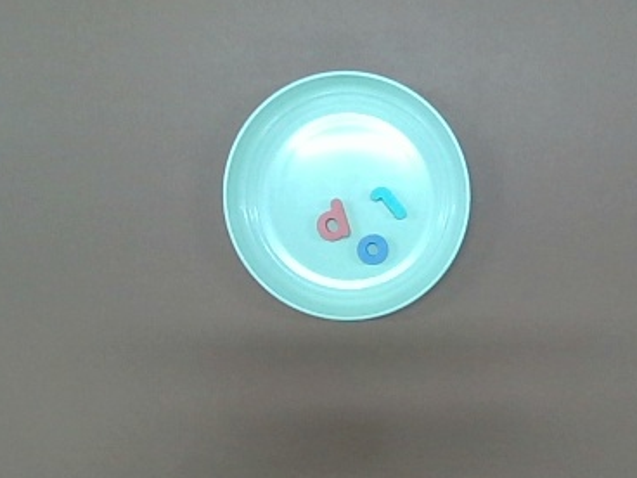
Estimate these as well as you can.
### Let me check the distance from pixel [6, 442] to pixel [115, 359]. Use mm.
126

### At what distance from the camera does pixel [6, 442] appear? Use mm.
609

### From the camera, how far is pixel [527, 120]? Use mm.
543

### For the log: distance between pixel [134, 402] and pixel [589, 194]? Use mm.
428

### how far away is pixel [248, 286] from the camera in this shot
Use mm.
576

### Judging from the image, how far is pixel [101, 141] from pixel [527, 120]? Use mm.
352

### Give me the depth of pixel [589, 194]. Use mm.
541

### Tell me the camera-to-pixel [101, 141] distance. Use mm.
581

